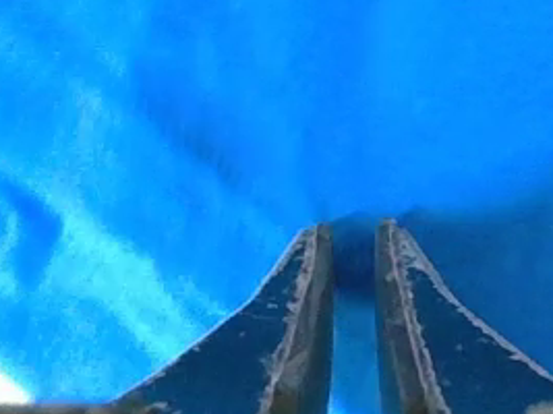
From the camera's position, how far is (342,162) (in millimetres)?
150

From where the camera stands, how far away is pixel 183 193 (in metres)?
0.16

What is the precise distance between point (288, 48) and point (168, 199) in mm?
34

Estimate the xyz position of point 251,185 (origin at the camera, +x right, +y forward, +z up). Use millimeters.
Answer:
(-4, 154, 4)

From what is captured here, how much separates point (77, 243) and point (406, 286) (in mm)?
76

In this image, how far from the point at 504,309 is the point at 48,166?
0.275 feet

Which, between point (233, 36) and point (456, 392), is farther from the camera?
point (233, 36)

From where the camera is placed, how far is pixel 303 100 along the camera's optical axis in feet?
0.49

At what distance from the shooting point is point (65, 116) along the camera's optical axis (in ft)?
0.53

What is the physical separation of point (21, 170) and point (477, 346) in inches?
4.03

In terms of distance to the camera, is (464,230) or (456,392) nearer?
(456,392)

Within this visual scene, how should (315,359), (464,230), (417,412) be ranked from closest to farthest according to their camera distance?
(417,412) → (315,359) → (464,230)

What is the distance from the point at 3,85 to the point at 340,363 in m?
0.08

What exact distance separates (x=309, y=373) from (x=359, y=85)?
5.5 cm

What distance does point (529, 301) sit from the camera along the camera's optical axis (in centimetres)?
14.6

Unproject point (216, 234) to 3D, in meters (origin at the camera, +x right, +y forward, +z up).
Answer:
(-0.010, 0.158, -0.005)

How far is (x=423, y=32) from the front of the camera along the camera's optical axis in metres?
0.14

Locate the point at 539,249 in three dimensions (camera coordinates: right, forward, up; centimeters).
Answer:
(4.3, 14.3, -0.7)

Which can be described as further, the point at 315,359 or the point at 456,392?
the point at 315,359

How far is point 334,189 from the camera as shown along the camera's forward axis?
15.1cm

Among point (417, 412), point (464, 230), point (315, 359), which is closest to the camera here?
point (417, 412)

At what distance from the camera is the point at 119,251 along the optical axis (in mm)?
165

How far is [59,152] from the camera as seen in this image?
16.3 centimetres
